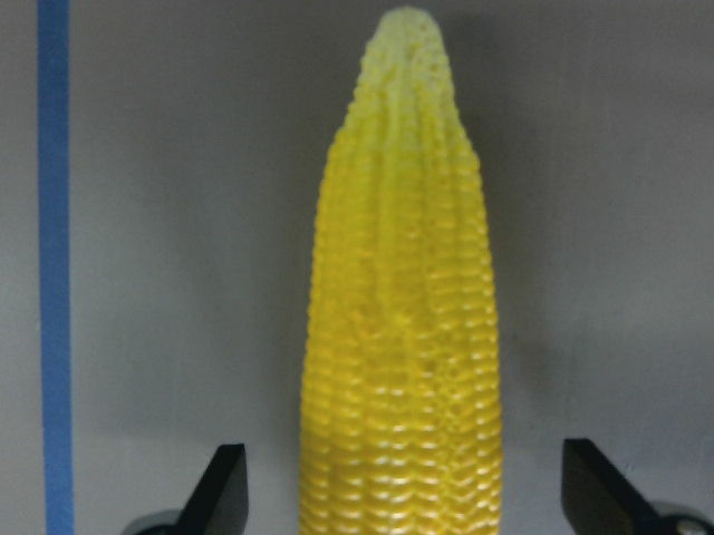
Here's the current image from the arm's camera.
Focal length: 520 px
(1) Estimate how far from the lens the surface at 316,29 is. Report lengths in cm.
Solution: It's about 14.6 centimeters away.
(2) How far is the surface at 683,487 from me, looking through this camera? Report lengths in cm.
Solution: Somewhere near 15.3 centimeters.
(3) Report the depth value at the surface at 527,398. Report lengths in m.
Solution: 0.154 meters or so.
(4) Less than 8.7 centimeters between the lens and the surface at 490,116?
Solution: no
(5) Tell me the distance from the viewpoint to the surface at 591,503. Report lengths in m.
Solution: 0.127 meters from the camera.
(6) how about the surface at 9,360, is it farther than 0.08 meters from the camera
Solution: yes
